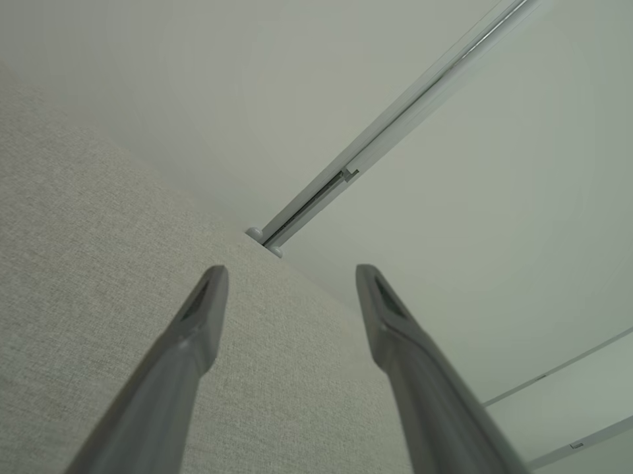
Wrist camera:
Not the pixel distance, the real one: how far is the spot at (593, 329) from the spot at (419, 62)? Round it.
100 cm

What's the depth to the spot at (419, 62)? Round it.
62 cm

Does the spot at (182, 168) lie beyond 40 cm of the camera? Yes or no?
yes

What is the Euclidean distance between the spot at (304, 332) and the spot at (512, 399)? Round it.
120 cm

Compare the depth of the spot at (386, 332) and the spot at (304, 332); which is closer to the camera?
the spot at (386, 332)

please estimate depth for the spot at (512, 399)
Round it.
117 cm

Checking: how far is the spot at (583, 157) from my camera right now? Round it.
73 cm

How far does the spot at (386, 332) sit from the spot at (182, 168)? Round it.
69 cm

